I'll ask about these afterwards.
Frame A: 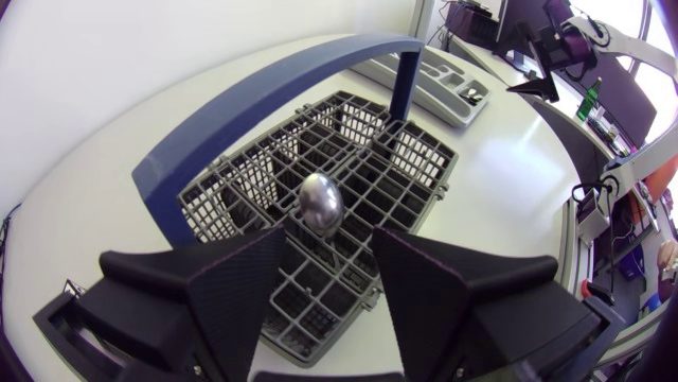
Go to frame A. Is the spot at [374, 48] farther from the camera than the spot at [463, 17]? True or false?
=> false
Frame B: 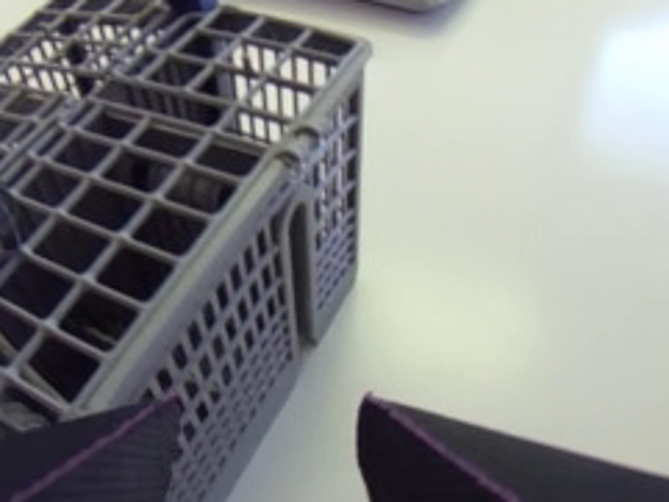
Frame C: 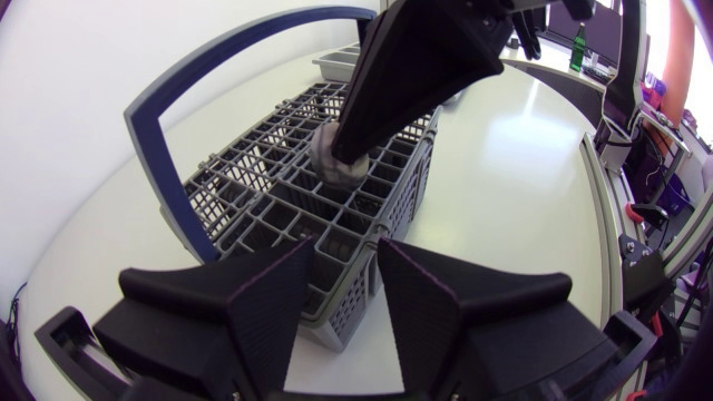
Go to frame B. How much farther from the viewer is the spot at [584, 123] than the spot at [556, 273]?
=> The gap is 7.5 cm.
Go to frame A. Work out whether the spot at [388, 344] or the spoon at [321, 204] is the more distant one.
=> The spot at [388, 344] is farther.
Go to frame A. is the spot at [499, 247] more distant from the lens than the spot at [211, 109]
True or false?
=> true
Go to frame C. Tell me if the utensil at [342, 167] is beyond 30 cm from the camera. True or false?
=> false
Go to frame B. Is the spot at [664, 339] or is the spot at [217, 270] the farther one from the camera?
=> The spot at [664, 339] is further away.
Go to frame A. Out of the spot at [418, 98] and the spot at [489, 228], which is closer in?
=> That's the spot at [489, 228].
